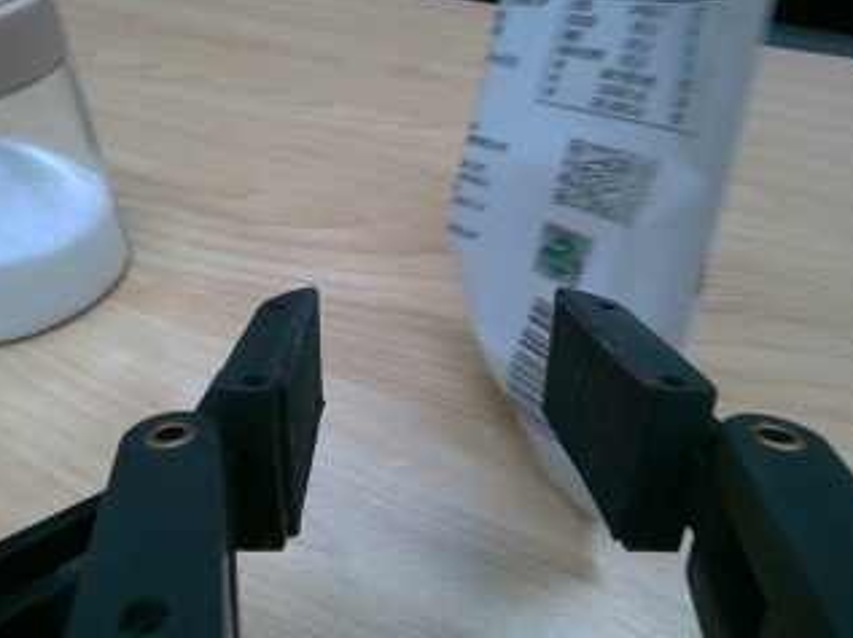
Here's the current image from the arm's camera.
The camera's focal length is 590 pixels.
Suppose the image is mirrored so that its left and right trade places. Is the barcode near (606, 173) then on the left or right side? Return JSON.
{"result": "left"}
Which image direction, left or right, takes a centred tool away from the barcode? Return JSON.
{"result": "left"}
